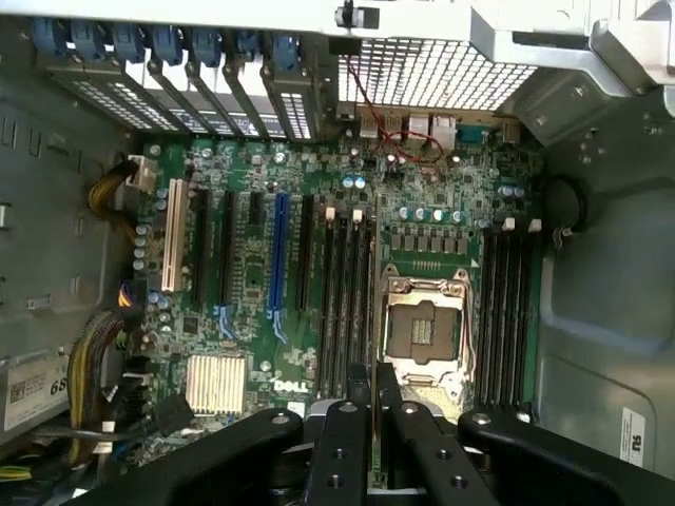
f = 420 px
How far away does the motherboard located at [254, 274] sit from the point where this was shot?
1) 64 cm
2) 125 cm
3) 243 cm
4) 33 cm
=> 4) 33 cm
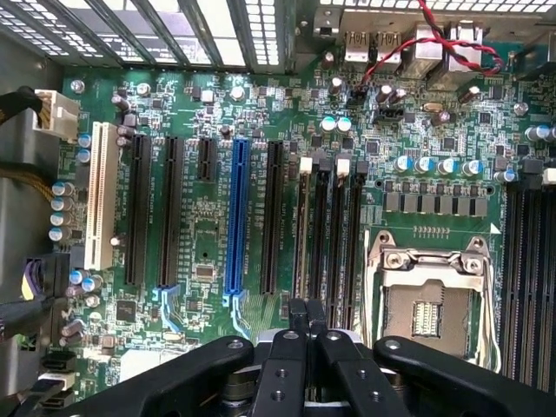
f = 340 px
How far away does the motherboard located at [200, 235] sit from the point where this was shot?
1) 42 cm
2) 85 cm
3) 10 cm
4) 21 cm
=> 4) 21 cm
